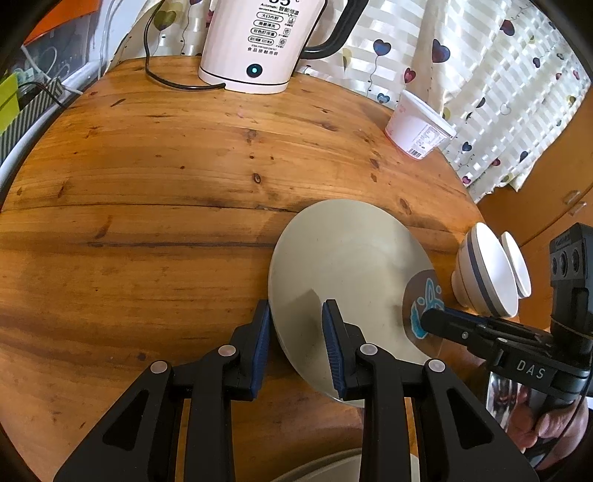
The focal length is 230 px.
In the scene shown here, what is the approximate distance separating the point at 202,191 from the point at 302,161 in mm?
104

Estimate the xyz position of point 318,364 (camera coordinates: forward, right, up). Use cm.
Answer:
(11.3, 1.3, -6.3)

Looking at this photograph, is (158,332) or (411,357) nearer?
(158,332)

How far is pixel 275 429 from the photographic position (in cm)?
10.0

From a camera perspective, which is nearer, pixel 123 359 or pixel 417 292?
pixel 123 359

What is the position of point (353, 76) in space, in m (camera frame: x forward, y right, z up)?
(0.423, 0.143, 0.419)

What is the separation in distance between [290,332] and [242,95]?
286 millimetres

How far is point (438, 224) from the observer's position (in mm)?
263

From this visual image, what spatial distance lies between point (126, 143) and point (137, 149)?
0.74 inches

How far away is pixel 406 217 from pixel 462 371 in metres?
0.186

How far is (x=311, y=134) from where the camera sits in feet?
0.804

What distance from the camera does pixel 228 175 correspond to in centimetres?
17.1

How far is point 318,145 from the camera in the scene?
0.779ft

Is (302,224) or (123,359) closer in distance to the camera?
(123,359)

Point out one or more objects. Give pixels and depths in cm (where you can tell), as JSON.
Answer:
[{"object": "blue-striped bowl", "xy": [486, 274], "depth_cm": 14.8}, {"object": "round wooden table", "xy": [148, 185], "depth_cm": 14.0}, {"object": "grey plate", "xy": [345, 267], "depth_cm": 15.7}, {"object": "white bowl", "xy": [515, 263]}, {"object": "white kettle", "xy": [256, 37]}, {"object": "white lidded tub", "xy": [419, 130], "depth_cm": 28.5}]

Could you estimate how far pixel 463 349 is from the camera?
0.179 meters

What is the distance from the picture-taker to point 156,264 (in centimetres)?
12.0

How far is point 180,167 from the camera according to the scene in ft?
0.520
